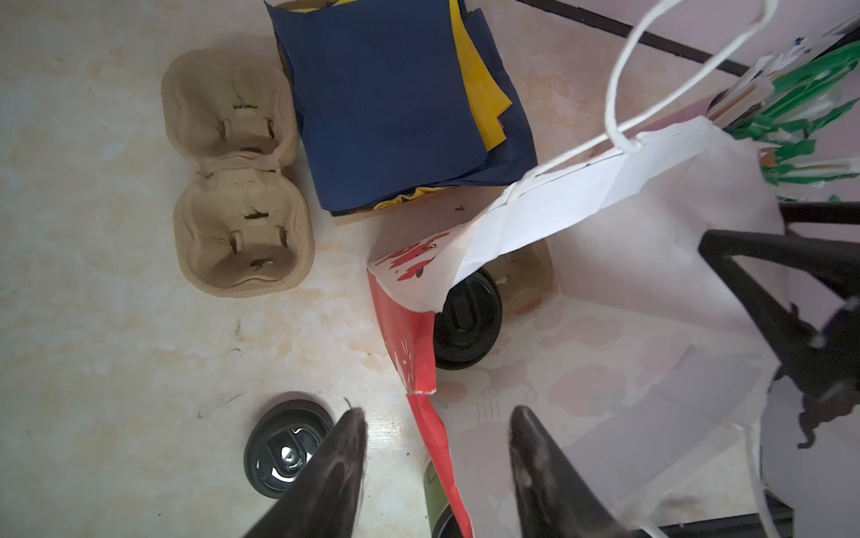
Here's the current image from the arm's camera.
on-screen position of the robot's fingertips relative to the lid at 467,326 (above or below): below
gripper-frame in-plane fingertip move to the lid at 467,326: right by 29mm; down by 70mm
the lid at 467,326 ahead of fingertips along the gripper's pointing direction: 134mm
